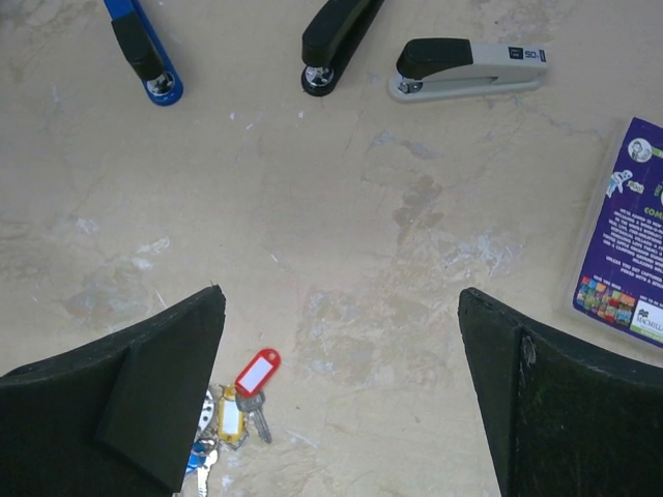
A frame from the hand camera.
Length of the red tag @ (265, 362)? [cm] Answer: about 4.9 centimeters
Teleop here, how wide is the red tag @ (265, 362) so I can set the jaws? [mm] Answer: about 22 millimeters
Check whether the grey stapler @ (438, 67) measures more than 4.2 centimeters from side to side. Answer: yes
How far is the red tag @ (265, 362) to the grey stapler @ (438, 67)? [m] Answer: about 0.313 meters
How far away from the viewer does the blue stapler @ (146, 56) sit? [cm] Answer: about 37.0 centimeters
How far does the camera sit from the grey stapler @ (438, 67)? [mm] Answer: about 372 millimeters
